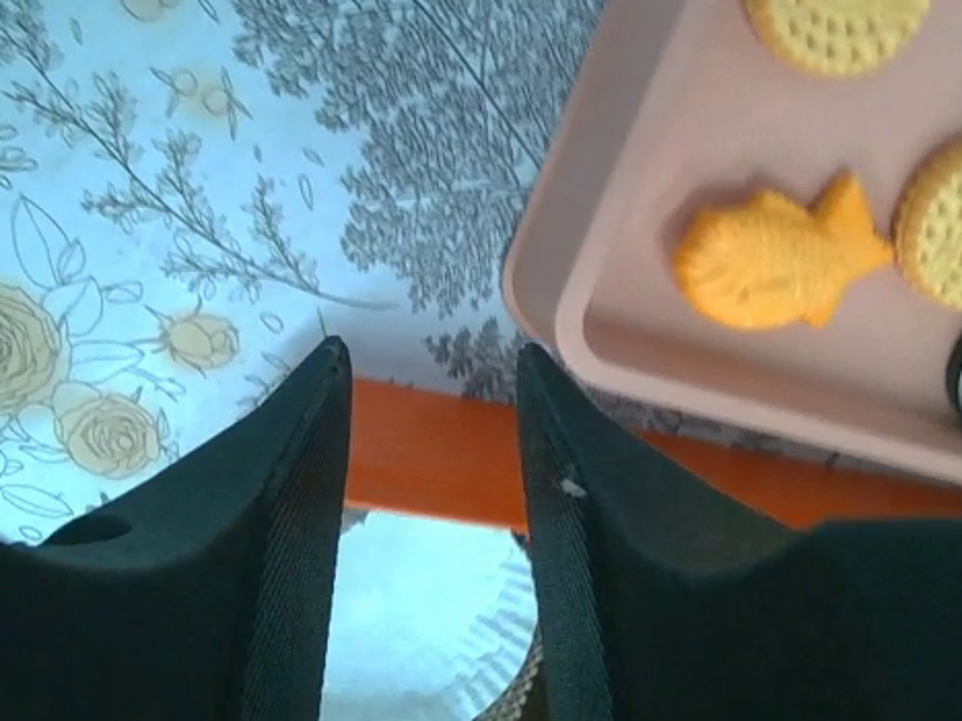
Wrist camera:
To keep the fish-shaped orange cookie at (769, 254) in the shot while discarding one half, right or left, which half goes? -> left
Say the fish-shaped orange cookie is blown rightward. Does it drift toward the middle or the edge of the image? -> the edge
